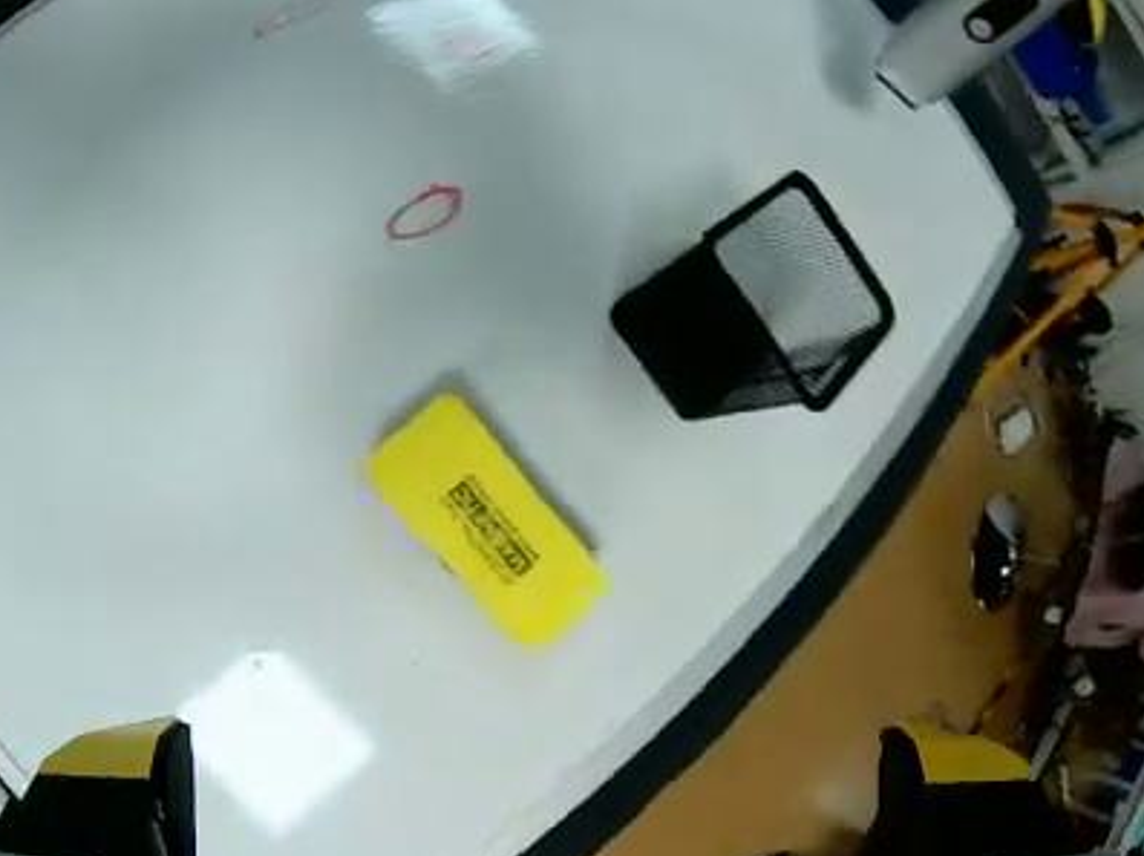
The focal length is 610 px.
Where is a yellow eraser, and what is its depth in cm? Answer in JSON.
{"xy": [442, 471], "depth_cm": 24.2}
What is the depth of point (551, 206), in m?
0.288
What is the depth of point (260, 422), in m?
0.245
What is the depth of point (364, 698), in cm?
25.3
